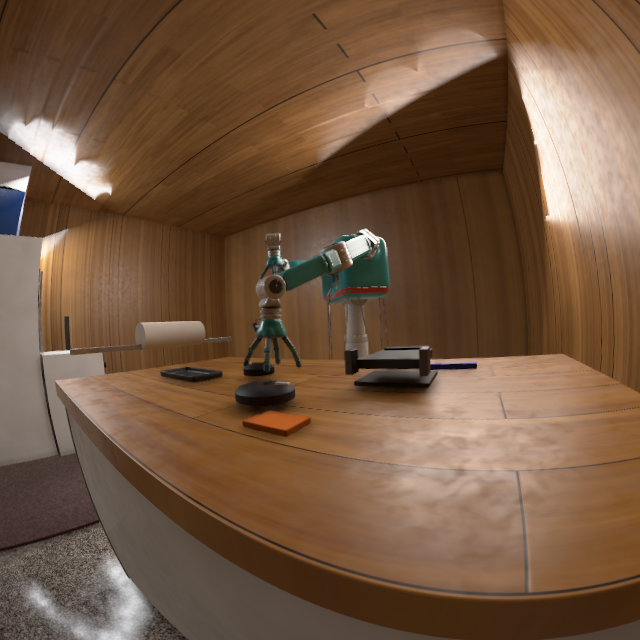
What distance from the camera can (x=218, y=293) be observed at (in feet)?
15.615

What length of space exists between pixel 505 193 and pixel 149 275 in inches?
189.12

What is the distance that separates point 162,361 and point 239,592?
4.173m

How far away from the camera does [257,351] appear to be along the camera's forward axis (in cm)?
451.8

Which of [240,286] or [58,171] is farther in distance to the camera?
[240,286]

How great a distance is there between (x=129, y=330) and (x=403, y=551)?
4130 millimetres

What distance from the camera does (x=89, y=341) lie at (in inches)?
109.03

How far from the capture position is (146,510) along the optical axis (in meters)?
0.310

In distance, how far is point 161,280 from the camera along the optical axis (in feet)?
12.397

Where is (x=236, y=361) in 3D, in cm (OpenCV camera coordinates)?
(-35.5, 17.7, 117.1)

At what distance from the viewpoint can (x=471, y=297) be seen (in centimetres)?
289.8

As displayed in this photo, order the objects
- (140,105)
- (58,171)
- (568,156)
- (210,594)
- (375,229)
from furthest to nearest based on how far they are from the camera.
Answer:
(375,229), (58,171), (140,105), (568,156), (210,594)

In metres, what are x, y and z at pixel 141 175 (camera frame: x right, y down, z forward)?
(-1.892, -1.532, 2.344)

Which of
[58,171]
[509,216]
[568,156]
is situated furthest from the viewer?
[509,216]

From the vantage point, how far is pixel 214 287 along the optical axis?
184.45 inches

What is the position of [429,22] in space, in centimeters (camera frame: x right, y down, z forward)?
(62.5, -169.8, 89.7)

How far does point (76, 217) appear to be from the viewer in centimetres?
255.9

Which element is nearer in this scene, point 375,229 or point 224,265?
point 375,229

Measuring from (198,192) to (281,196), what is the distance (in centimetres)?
106.8

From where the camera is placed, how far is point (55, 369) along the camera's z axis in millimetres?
1582

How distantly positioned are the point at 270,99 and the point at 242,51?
0.521 m

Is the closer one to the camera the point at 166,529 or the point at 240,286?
the point at 166,529

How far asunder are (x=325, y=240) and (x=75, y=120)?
3301 millimetres
